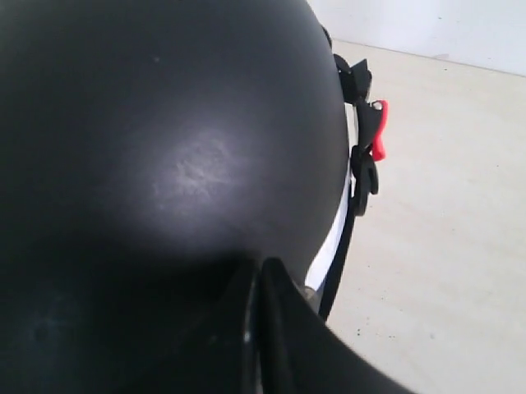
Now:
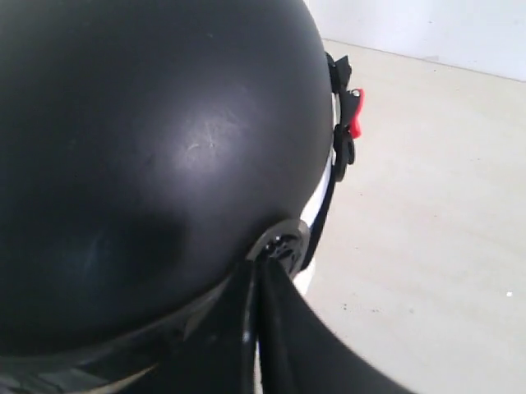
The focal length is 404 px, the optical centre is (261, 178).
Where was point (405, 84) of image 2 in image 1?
[415, 86]
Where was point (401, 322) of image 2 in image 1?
[420, 349]
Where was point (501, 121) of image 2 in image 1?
[521, 123]
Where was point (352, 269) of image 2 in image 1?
[364, 290]
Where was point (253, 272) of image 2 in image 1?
on the gripper
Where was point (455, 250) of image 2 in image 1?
[477, 268]
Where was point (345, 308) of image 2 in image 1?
[359, 333]
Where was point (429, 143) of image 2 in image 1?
[443, 149]
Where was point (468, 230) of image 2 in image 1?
[490, 244]
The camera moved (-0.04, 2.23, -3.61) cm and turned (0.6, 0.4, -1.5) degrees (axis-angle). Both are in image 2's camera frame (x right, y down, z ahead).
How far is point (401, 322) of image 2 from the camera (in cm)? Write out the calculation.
Same point in image 1: (420, 349)
Lens distortion: small
With the camera's turn undone = (420, 349) rotated by (-0.6, -0.4, 1.5) degrees = (413, 358)
Shift in y = 358 - 322 = 36 px
Pixels from centre = 358 - 178 = 180 px
Depth = (focal length * move down - pixels from centre * move ahead) / shift = (404 * 2.23 - 180 * (-3.61)) / 36 = (900.92 - (-649.8)) / 36 = 1550.72 / 36 = 43.1 cm
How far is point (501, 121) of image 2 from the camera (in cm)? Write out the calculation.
Same point in image 1: (521, 123)
Lens distortion: small
With the camera's turn undone = (521, 123) rotated by (-0.6, -0.4, 1.5) degrees = (518, 134)
Shift in x = 518 - 501 = 17 px
Pixels from centre = 518 - 261 = 257 px
Depth = (focal length * move right - pixels from centre * move ahead) / shift = (404 * (-0.04) - 257 * (-3.61)) / 17 = (-16.16 - (-927.77)) / 17 = 911.61 / 17 = 53.6 cm
